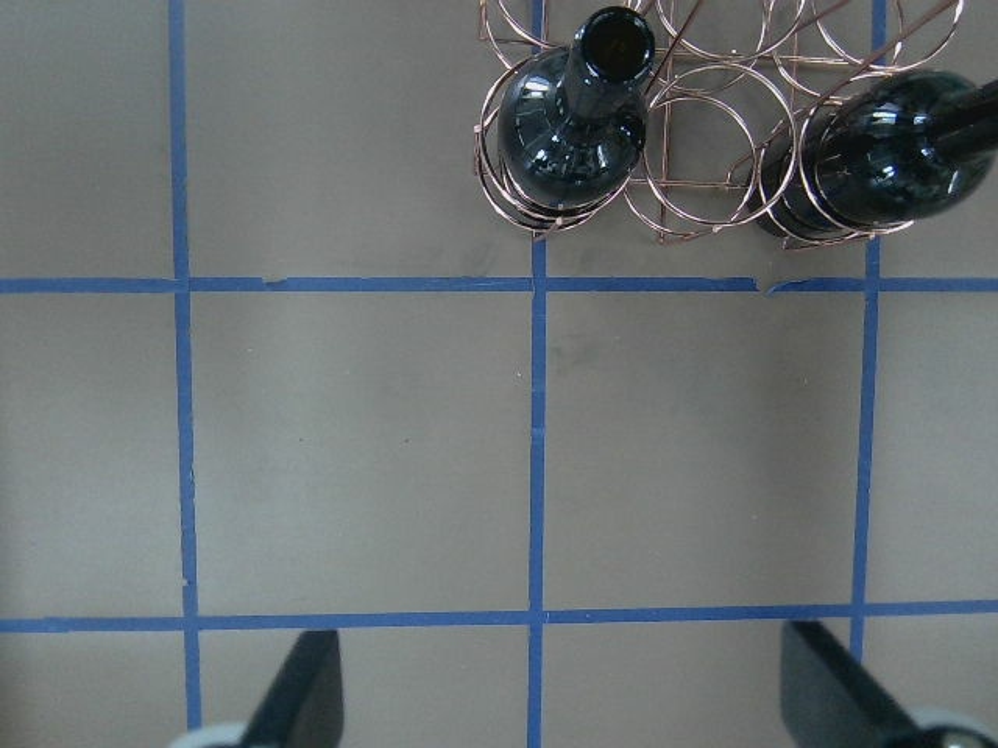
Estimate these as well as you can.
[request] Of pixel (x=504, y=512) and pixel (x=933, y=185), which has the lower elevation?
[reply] pixel (x=504, y=512)
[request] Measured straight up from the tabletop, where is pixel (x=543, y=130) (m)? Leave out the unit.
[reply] 0.175
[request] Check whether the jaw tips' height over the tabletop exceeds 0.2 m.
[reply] yep
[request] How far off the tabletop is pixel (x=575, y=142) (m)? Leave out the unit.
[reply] 0.178
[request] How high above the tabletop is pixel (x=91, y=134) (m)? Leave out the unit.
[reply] 0.000
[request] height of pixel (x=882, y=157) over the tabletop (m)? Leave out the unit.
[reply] 0.160
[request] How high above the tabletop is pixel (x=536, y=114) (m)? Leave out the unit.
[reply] 0.175
